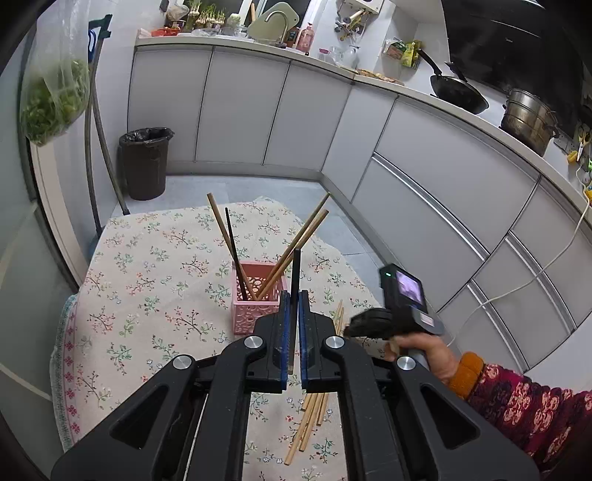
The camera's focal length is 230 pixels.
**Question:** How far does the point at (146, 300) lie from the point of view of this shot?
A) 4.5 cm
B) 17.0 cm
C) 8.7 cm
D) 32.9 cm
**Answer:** D

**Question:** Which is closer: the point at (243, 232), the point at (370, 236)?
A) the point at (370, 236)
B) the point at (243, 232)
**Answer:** B

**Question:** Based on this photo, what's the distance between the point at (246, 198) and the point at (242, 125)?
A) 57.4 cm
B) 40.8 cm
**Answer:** B

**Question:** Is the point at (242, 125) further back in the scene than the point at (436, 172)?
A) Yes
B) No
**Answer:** A

